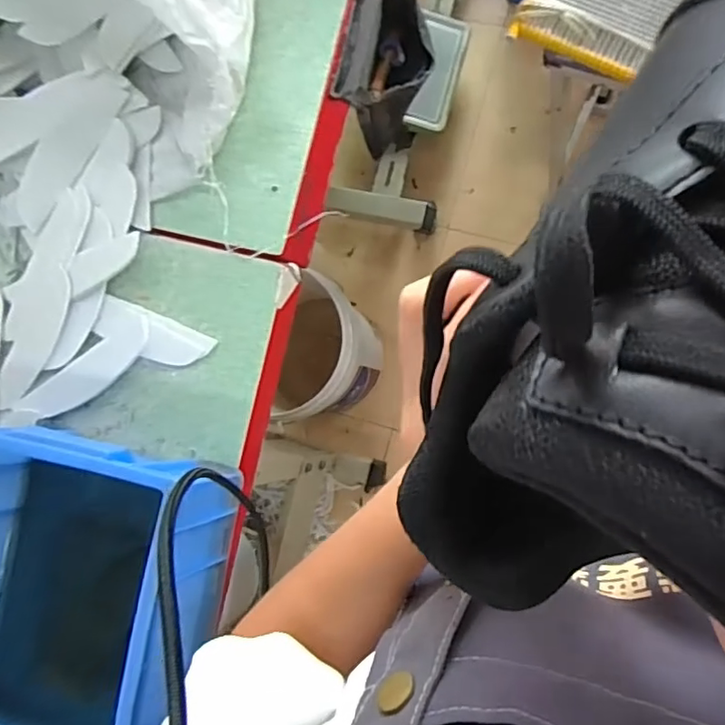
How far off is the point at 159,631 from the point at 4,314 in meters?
0.400

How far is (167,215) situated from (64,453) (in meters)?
0.272

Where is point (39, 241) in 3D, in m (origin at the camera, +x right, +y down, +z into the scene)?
(-0.337, -0.124, 0.690)

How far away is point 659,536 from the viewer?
0.067 metres

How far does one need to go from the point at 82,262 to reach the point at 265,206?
203 mm

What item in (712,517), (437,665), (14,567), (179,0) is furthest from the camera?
(14,567)

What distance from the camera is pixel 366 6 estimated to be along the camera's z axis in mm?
652

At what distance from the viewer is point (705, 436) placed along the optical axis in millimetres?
68

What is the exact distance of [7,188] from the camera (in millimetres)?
700

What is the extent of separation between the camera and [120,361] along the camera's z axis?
654mm

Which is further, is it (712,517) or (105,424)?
(105,424)

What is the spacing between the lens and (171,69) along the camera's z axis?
0.677 meters

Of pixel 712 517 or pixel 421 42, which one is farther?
pixel 421 42

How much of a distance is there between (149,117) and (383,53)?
291 mm

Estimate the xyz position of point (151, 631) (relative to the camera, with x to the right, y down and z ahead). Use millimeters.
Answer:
(-173, 233, 500)

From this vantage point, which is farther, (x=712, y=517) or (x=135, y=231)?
(x=135, y=231)

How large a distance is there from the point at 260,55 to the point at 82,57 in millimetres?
178

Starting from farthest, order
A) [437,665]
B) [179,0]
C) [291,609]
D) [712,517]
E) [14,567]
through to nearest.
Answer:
[14,567], [179,0], [291,609], [437,665], [712,517]

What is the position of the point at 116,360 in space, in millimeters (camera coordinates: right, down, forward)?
(-252, 4, 655)

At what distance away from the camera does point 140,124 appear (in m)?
0.671

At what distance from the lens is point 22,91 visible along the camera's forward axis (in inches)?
27.28

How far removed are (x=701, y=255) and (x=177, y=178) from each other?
2.186 feet

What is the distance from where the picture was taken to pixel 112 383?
2.166 feet
